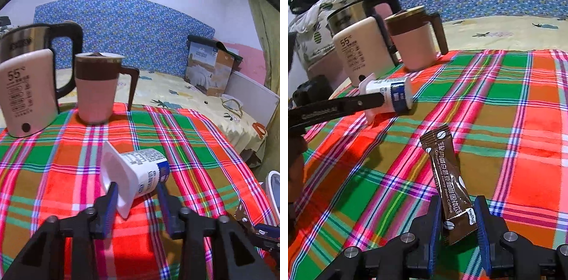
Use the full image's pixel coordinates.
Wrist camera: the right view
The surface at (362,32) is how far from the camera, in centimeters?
It's about 36.3 centimeters away.
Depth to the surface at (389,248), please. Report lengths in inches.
I'd estimate 2.7 inches.
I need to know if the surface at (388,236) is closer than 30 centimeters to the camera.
yes
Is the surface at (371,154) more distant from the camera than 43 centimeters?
no
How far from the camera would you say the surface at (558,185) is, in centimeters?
Looks like 11.3 centimeters.
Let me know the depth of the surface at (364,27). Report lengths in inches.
Roughly 14.2 inches.
